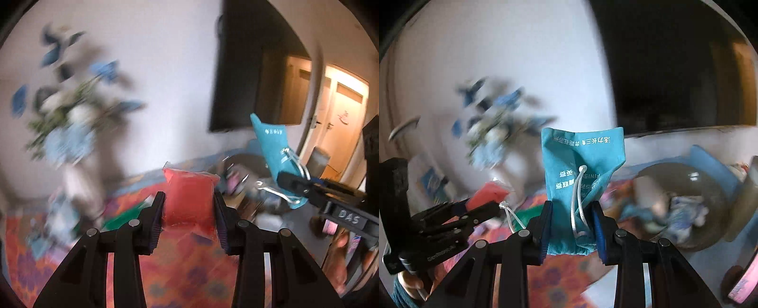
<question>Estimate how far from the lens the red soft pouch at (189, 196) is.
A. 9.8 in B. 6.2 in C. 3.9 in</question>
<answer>C</answer>
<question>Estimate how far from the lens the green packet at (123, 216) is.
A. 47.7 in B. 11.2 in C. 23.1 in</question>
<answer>B</answer>
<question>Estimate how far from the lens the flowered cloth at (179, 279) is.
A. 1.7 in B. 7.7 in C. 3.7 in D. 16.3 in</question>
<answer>B</answer>
